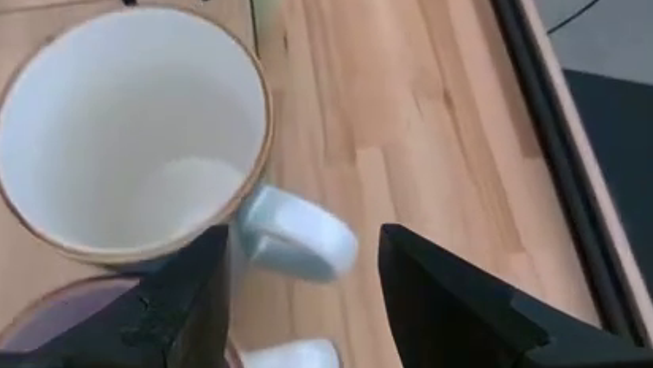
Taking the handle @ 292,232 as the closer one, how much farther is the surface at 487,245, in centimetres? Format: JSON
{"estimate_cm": 26.7}
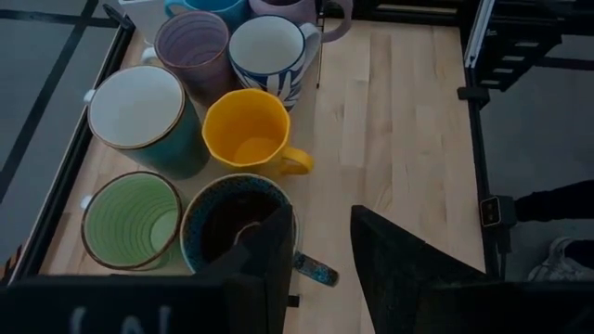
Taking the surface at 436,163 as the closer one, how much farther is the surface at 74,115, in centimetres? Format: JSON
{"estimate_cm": 108.7}
